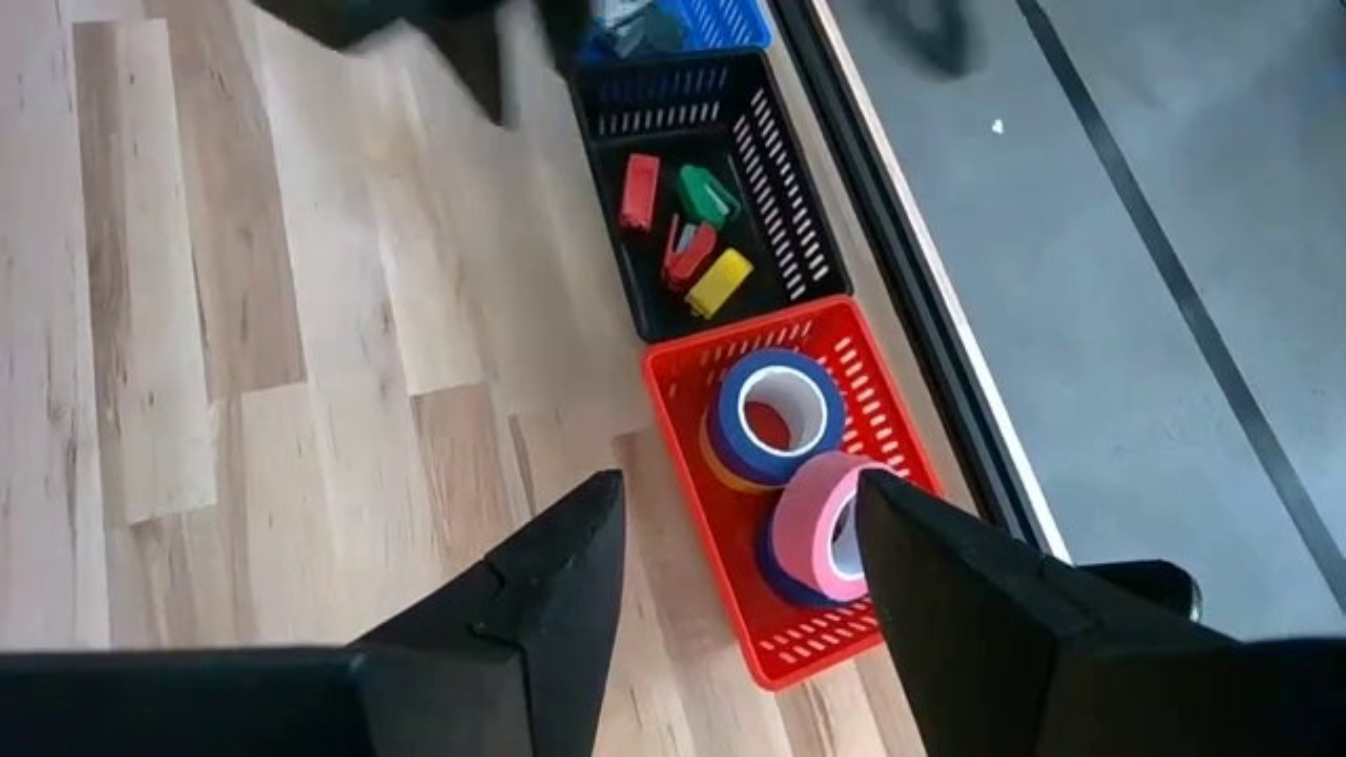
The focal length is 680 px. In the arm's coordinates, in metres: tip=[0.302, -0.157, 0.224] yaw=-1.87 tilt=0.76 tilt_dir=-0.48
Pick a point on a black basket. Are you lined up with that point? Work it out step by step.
Black basket: at (796, 221)
Where the gripper would land, going straight down: (621, 601)
Gap right in the picture ~ 0.084 m
Gap up in the picture ~ 0.195 m
Picture right, in the arm's axes = (cos(yaw), sin(yaw)) = (cos(-1.87), sin(-1.87)) = (-0.295, -0.956)
Picture up, in the arm's axes = (-sin(yaw), cos(yaw)) = (0.956, -0.295)
Move = gap right * picture right + gap up * picture up = 0.084 * (-0.295, -0.956) + 0.195 * (0.956, -0.295) = (0.162, -0.138) m
Goal = tip + move = (0.302, -0.157) + (0.162, -0.138) = (0.464, -0.295) m
Length of the move = sqrt(0.162**2 + (-0.138)**2) = 0.213 m
Lined up (within 0.02 m)? 0.213 >= 0.02, so no
